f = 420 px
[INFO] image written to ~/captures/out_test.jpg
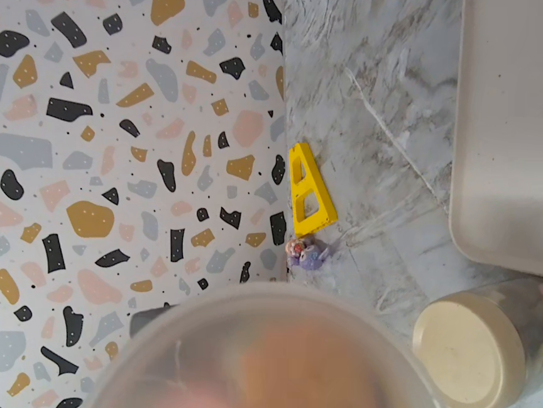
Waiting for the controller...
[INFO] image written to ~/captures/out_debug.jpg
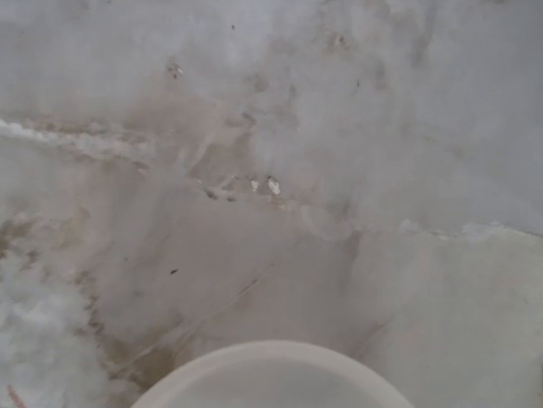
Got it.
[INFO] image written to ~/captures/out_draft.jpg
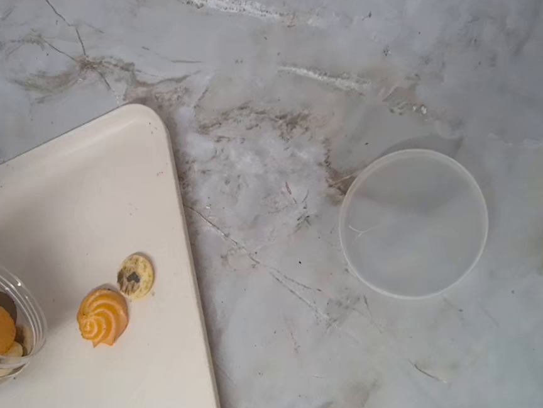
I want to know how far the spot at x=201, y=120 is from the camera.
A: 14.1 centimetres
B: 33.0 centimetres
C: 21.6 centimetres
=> B
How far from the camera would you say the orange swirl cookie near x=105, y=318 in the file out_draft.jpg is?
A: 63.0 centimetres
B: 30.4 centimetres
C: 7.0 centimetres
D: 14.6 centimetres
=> B
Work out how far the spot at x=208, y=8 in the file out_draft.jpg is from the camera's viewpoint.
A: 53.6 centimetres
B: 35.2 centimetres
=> B
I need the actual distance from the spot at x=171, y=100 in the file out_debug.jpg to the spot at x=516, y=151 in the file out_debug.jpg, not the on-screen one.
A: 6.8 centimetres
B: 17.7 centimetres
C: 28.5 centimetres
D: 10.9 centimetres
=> D
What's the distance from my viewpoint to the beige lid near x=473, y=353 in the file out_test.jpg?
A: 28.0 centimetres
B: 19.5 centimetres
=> A
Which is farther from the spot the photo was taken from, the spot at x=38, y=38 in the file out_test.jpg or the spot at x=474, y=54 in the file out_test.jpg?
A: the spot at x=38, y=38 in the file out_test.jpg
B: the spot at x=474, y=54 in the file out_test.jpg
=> A
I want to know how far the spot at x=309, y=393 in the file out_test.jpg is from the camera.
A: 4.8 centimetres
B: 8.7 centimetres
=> B
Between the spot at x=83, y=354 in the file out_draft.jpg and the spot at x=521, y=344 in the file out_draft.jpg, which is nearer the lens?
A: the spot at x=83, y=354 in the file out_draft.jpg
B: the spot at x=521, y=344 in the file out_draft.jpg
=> B
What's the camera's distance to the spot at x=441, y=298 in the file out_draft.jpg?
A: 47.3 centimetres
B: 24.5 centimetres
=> B
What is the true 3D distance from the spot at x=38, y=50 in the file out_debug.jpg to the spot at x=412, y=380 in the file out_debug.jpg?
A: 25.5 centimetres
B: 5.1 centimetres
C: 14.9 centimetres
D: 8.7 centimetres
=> C
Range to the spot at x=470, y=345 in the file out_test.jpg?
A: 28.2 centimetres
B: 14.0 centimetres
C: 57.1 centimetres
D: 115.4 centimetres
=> A
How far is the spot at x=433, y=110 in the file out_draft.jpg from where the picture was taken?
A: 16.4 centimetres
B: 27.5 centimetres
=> B
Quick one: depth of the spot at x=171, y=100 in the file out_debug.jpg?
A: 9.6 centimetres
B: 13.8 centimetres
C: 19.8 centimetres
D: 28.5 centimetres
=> B
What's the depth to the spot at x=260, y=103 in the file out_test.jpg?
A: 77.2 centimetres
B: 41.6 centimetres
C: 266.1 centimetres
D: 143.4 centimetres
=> A
